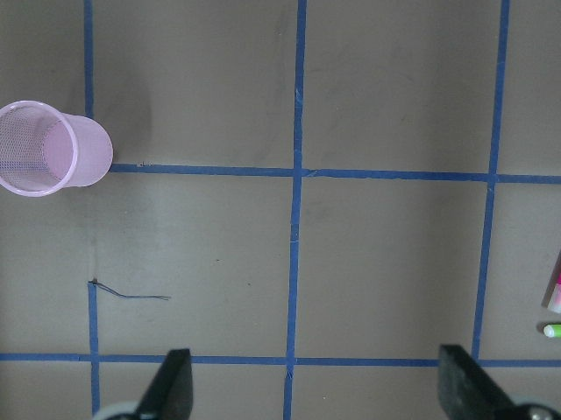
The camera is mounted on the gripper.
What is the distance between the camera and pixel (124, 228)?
49.5 cm
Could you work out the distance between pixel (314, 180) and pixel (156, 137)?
19.5 cm
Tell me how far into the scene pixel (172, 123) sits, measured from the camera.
48.1 cm
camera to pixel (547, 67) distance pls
48.4 cm
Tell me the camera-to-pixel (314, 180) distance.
49.4 cm
